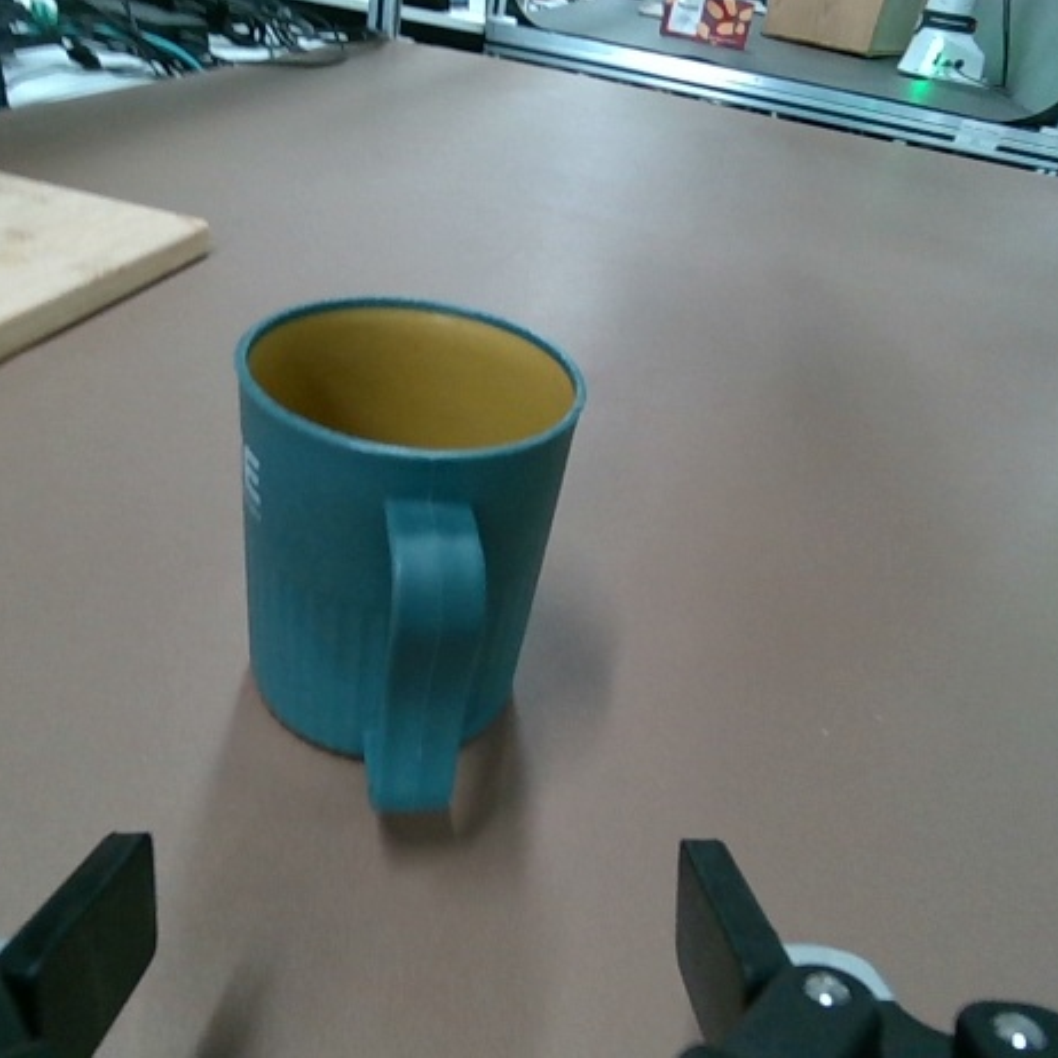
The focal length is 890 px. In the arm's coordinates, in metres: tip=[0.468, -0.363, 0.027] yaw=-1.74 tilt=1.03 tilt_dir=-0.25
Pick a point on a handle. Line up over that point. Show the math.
Handle: pixel (436, 617)
Spot straight below the gripper: (405, 957)
Offset right in the picture ≈ -0.001 m
Offset up in the picture ≈ 0.029 m
Picture right, in the arm's axes = (cos(yaw), sin(yaw)) = (cos(-1.74), sin(-1.74)) = (-0.168, -0.986)
Picture up, in the arm's axes = (-sin(yaw), cos(yaw)) = (0.986, -0.168)
Move = offset right × picture right + offset up × picture up = -0.001 × (-0.168, -0.986) + 0.029 × (0.986, -0.168) = (0.029, -0.004) m
New position = tip + move = (0.468, -0.363) + (0.029, -0.004) = (0.497, -0.367) m
Distance to move = √(0.029² + (-0.004)²) = 0.029 m
Lined up to begin with (within 0.02 m)? 0.029 ≥ 0.02, so no
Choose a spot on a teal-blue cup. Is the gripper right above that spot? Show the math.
Teal-blue cup: pixel (406, 427)
Spot straight below the gripper: (405, 957)
Offset right in the picture ≈ -0.011 m
Offset up in the picture ≈ 0.118 m
Picture right, in the arm's axes = (cos(yaw), sin(yaw)) = (cos(-1.74), sin(-1.74)) = (-0.168, -0.986)
Picture up, in the arm's axes = (-sin(yaw), cos(yaw)) = (0.986, -0.168)
Move = offset right × picture right + offset up × picture up = -0.011 × (-0.168, -0.986) + 0.118 × (0.986, -0.168) = (0.118, -0.009) m
New position = tip + move = (0.468, -0.363) + (0.118, -0.009) = (0.586, -0.372) m
Distance to move = √(0.118² + (-0.009)²) = 0.118 m
Lined up (within 0.02 m)? 0.118 ≥ 0.02, so no
